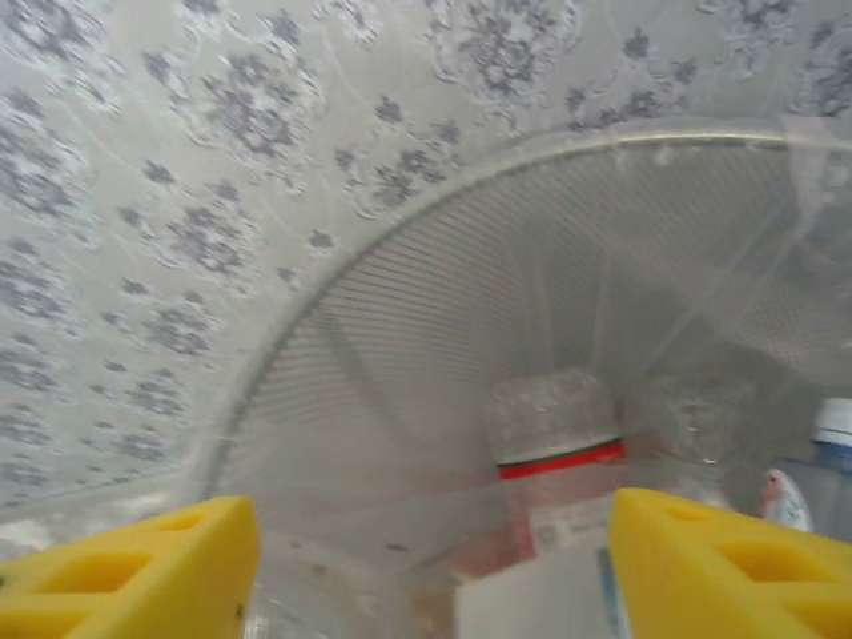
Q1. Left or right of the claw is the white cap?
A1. My answer: right.

